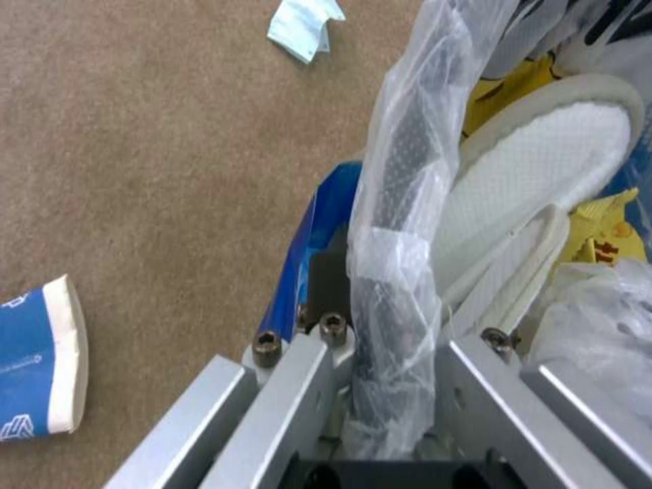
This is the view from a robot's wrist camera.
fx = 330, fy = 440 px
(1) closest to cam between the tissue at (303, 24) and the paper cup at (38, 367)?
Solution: the paper cup
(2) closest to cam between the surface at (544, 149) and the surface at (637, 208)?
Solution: the surface at (544, 149)
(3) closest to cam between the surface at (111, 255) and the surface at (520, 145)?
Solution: the surface at (520, 145)
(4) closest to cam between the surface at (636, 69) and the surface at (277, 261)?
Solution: the surface at (636, 69)
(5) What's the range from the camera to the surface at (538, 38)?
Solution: 13.3 centimeters
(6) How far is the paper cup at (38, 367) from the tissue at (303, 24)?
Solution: 45.4 centimeters
